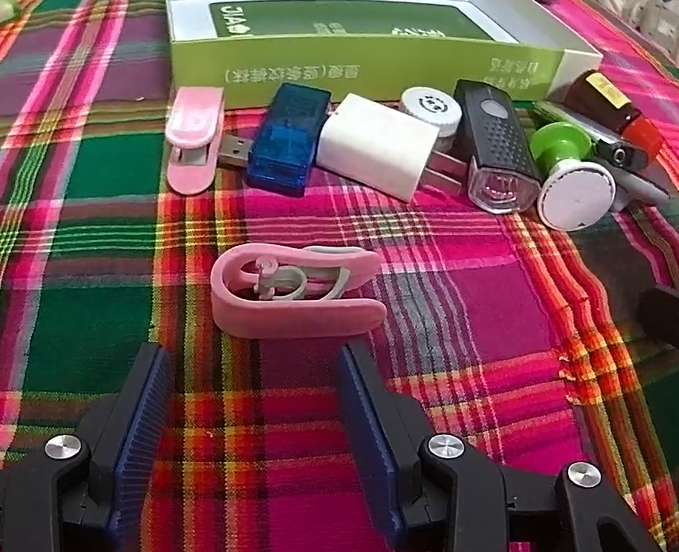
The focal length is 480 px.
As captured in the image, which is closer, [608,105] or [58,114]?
[58,114]

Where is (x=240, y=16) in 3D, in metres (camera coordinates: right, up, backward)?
(-0.055, 0.156, -0.253)

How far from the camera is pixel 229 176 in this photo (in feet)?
0.56

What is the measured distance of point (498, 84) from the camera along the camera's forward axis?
8.82 inches

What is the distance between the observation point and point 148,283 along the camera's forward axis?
13.7 cm

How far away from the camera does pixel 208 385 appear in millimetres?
121

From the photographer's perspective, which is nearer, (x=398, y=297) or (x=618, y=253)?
(x=398, y=297)

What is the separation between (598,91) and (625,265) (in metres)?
0.10

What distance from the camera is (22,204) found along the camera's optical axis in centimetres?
14.7

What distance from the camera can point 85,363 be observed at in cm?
11.7

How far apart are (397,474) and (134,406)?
52 millimetres

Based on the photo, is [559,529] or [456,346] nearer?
[559,529]

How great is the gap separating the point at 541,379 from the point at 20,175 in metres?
0.20

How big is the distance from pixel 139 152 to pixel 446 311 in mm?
128

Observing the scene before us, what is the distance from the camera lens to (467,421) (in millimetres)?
127

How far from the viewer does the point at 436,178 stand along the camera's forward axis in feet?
0.57

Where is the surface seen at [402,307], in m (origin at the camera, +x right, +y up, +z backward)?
(0.020, -0.010, -0.146)

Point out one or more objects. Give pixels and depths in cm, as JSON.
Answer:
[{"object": "pink clip", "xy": [292, 291], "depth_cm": 13.1}, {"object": "pink stapler", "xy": [193, 139], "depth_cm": 14.5}, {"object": "open green box", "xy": [370, 65], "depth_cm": 19.5}, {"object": "black speaker-like block", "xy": [498, 150], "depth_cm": 17.0}, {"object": "white charger", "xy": [381, 154], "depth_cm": 16.4}]
